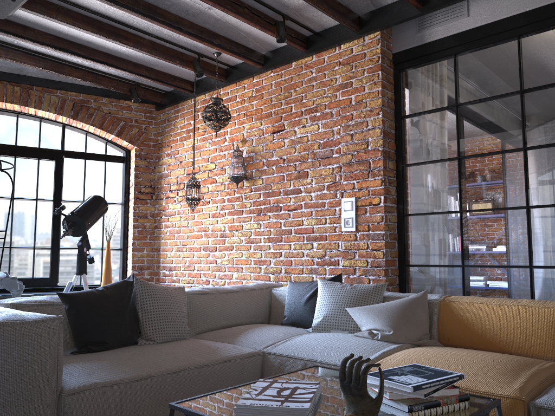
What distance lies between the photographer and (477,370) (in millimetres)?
2031

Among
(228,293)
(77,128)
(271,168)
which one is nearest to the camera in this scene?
(228,293)

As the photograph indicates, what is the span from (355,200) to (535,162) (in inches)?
48.5

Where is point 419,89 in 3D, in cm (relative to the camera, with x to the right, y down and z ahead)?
(106, -91, 359)

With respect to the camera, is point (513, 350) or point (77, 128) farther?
point (77, 128)

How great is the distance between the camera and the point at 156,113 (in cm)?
559

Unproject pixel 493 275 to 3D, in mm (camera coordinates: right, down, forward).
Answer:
(1410, 424, 3137)

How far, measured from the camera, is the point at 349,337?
2.69m

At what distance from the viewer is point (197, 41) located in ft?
12.7

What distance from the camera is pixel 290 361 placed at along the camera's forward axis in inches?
98.8

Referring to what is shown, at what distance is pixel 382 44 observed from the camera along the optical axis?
11.9ft

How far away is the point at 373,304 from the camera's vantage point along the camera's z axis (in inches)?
117

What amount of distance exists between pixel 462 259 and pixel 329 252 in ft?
3.26

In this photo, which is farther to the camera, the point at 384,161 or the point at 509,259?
the point at 384,161

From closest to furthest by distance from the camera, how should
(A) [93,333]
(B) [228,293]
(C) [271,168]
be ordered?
(A) [93,333] → (B) [228,293] → (C) [271,168]

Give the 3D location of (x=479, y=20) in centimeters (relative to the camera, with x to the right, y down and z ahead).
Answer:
(138, -131, 329)

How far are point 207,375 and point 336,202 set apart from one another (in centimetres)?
186

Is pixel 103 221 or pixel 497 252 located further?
pixel 103 221

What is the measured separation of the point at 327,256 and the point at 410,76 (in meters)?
1.52

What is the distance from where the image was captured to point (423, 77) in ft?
11.7

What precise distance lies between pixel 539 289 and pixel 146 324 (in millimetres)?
2353

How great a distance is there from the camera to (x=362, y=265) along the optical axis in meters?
3.57

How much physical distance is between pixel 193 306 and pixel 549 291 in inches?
87.6
